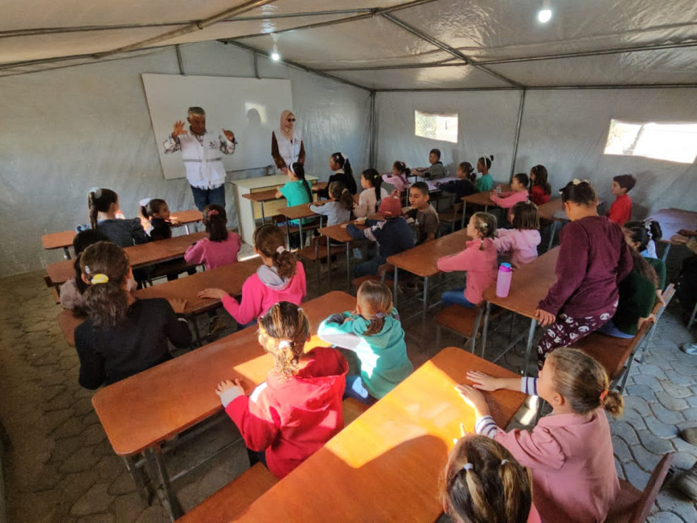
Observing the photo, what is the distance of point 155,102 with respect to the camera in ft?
17.8

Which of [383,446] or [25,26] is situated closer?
[383,446]

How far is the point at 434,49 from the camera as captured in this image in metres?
4.27

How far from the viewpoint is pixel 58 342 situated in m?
3.48

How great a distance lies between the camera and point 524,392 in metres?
1.44

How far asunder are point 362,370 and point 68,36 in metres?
2.68

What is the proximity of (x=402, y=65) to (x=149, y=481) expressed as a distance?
560 cm

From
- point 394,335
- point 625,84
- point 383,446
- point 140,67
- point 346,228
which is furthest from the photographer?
point 140,67

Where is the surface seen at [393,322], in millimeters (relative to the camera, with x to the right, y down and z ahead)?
(230, 296, 1769)

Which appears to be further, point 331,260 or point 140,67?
point 140,67

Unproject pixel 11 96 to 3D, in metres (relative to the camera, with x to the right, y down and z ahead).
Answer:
(-3.90, -1.92, 4.62)

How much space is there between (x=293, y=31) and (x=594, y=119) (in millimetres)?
4235

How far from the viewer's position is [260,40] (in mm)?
5419

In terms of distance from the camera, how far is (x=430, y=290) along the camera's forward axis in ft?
13.8

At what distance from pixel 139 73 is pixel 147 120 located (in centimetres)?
60

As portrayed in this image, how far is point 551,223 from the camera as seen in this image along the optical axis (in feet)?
16.1

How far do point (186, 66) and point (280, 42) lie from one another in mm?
1510

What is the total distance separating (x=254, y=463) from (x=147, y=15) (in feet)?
8.55

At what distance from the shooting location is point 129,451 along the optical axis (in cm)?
133

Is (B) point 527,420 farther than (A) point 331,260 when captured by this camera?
No

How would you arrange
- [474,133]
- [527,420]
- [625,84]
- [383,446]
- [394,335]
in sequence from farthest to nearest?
1. [474,133]
2. [625,84]
3. [527,420]
4. [394,335]
5. [383,446]

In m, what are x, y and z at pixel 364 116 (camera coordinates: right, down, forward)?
(0.40, -3.19, 8.04)

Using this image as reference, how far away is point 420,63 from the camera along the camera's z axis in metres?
5.09
